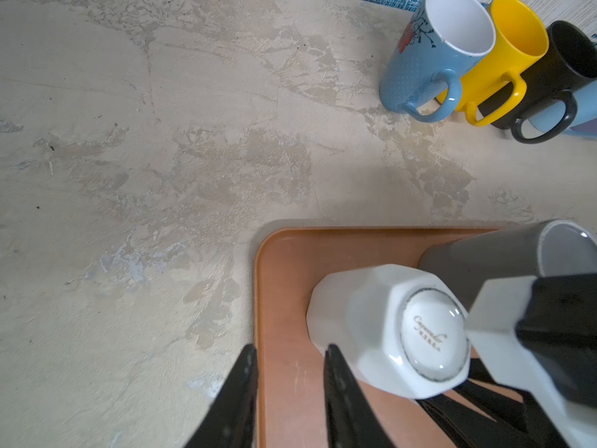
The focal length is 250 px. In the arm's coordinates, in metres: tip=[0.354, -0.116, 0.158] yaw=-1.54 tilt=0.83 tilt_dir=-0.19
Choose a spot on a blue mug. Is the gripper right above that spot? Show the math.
Blue mug: pixel (433, 38)
Going straight down, the gripper lands at: (255, 333)
Offset right in the picture ≈ 0.146 m
Offset up in the picture ≈ 0.240 m
Picture right, in the arm's axes = (cos(yaw), sin(yaw)) = (cos(-1.54), sin(-1.54)) = (0.031, -1.000)
Picture up, in the arm's axes = (-sin(yaw), cos(yaw)) = (1.000, 0.031)
Move = offset right · picture right + offset up · picture up = 0.146 · (0.031, -1.000) + 0.240 · (1.000, 0.031) = (0.245, -0.139) m
Goal = tip + move = (0.354, -0.116) + (0.245, -0.139) = (0.599, -0.255) m
Length of the move = √(0.245² + (-0.139)²) = 0.282 m
Lined up (within 0.02 m)? 0.282 ≥ 0.02, so no
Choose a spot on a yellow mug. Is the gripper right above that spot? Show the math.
Yellow mug: pixel (522, 41)
Going straight down, the gripper lands at: (255, 333)
Offset right in the picture ≈ 0.301 m
Offset up in the picture ≈ 0.300 m
Picture right, in the arm's axes = (cos(yaw), sin(yaw)) = (cos(-1.54), sin(-1.54)) = (0.031, -1.000)
Picture up, in the arm's axes = (-sin(yaw), cos(yaw)) = (1.000, 0.031)
Move = offset right · picture right + offset up · picture up = 0.301 · (0.031, -1.000) + 0.300 · (1.000, 0.031) = (0.309, -0.292) m
Goal = tip + move = (0.354, -0.116) + (0.309, -0.292) = (0.663, -0.408) m
Length of the move = √(0.309² + (-0.292)²) = 0.425 m
Lined up (within 0.02 m)? 0.425 ≥ 0.02, so no
